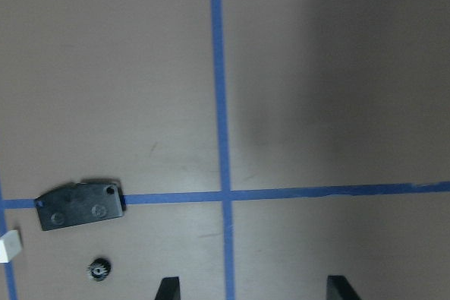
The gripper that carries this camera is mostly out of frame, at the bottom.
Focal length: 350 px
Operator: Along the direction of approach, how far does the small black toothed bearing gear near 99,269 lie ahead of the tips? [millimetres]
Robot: 200 mm more.
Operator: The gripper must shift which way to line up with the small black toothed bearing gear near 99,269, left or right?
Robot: For the small black toothed bearing gear near 99,269, it's left.
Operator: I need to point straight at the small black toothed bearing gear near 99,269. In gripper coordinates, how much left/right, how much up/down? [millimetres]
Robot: To center the small black toothed bearing gear near 99,269 on the tool axis, the gripper moves 146 mm to the left and 74 mm down.
